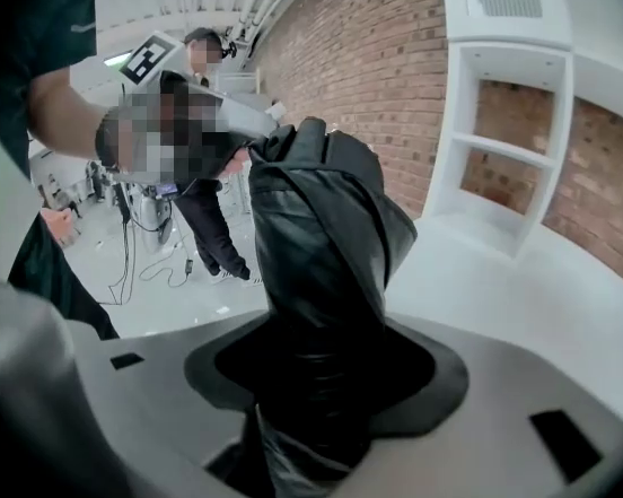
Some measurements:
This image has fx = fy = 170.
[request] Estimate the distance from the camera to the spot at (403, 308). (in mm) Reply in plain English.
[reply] 204 mm from the camera.
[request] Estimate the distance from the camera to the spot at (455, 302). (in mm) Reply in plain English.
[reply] 199 mm from the camera.
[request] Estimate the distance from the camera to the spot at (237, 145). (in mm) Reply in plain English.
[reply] 152 mm from the camera.
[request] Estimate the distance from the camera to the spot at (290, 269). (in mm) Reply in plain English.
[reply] 85 mm from the camera.
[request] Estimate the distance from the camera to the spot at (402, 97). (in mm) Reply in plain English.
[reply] 524 mm from the camera.
